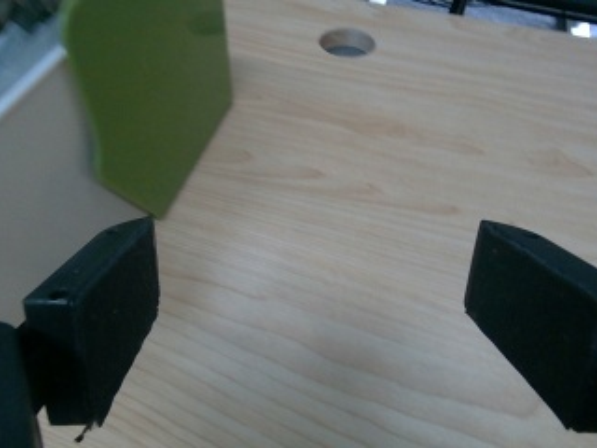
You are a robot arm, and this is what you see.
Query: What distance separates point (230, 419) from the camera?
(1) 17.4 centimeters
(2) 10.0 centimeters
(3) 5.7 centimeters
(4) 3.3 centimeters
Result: (1) 17.4 centimeters
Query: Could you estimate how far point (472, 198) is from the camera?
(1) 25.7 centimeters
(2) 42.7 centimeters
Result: (1) 25.7 centimeters
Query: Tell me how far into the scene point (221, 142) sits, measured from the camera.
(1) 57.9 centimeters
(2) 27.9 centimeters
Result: (2) 27.9 centimeters
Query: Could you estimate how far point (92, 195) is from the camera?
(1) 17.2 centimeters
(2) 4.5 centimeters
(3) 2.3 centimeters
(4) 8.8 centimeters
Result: (1) 17.2 centimeters
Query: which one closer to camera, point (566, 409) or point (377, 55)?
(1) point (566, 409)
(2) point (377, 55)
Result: (1) point (566, 409)
